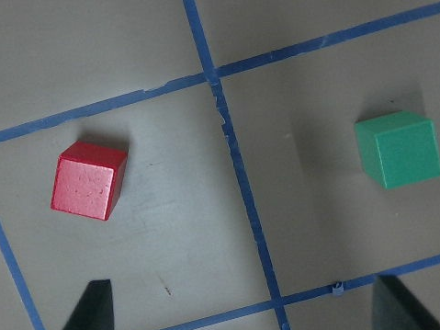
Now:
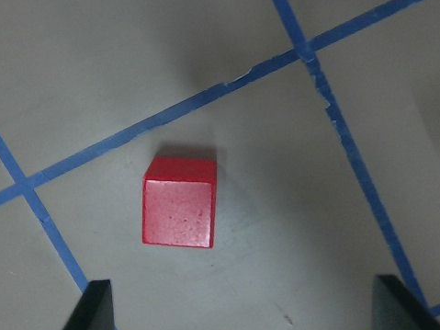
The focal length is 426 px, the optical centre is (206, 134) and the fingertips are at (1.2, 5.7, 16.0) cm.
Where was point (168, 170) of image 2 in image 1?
[82, 154]
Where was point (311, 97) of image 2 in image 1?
[212, 114]
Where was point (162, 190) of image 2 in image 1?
[72, 169]
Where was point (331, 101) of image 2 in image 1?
[226, 119]
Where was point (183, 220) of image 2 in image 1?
[86, 195]
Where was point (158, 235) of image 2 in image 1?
[64, 204]
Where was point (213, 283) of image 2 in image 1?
[110, 252]
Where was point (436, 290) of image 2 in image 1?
[289, 284]
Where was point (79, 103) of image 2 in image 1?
[20, 87]
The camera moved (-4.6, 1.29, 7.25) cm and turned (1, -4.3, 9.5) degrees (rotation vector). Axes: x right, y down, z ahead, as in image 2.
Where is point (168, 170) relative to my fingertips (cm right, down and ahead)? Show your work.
In image 1: (82, 154)
Lens distortion: small
With the camera's turn undone = (82, 154) rotated by (-1, 4.3, -9.5) degrees = (121, 178)
Disparity in x = 121 − 168 = -47 px
Pixels from centre = 121 − 206 = -85 px
Depth = (focal length × move right − pixels from centre × move ahead) ÷ disparity = (426 × (-4.6) − (-85) × 7.25) ÷ (-47) = (-1959.6 − (-616.25)) ÷ (-47) = -1343.35 ÷ (-47) = 28.6 cm
Right of the camera = (x − centre x) × depth ÷ focal length = (168 − 206) × 28.6 ÷ 426 = -2.6 cm
Down from the camera = (y − centre y) × depth ÷ focal length = (170 − 134) × 28.6 ÷ 426 = 2.4 cm
Offset = (right, down, depth) − fingertips = (-2.6, 2.4, 28.6) − (1.2, 5.7, 16.0) = (-3.8, -3.3, 12.6) cm
Between the fingers? no
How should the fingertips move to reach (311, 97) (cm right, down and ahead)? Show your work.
In image 1: (212, 114)
Lens distortion: small
With the camera's turn undone = (212, 114) rotated by (-1, 4.3, -9.5) degrees = (241, 118)
Disparity in x = 241 − 311 = -70 px
Pixels from centre = 241 − 206 = 35 px
Depth = (focal length × move right − pixels from centre × move ahead) ÷ disparity = (426 × (-4.6) − 35 × 7.25) ÷ (-70) = (-1959.6 − 253.75) ÷ (-70) = -2213.35 ÷ (-70) = 31.6 cm
Right of the camera = (x − centre x) × depth ÷ focal length = (311 − 206) × 31.6 ÷ 426 = 7.8 cm
Down from the camera = (y − centre y) × depth ÷ focal length = (97 − 134) × 31.6 ÷ 426 = -2.7 cm
Offset = (right, down, depth) − fingertips = (7.8, -2.7, 31.6) − (1.2, 5.7, 16.0) = (6.6, -8.4, 15.6) cm
Between the fingers? no
